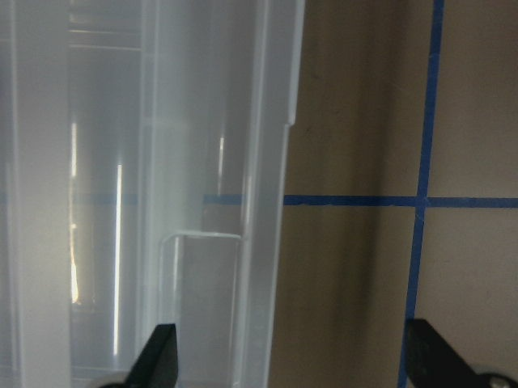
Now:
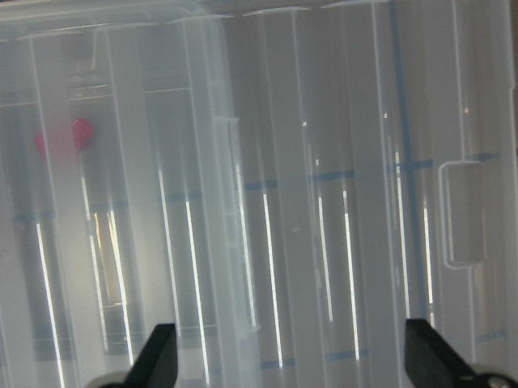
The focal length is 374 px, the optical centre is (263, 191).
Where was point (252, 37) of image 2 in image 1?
out of view
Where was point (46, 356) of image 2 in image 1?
out of view
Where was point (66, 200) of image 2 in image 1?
out of view
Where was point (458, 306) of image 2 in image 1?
out of view
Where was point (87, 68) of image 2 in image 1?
out of view
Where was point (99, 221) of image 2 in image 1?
out of view
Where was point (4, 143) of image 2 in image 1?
out of view
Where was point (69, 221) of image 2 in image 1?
out of view
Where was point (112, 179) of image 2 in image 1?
out of view
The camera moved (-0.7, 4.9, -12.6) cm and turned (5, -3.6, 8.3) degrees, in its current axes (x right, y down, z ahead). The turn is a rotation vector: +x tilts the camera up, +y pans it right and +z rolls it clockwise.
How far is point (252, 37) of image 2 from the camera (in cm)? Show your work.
In image 1: out of view, so can't triangulate
Depth by eye ≈ 29.7 cm
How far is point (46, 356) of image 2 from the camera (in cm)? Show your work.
In image 1: out of view, so can't triangulate
Depth by eye ≈ 32.3 cm
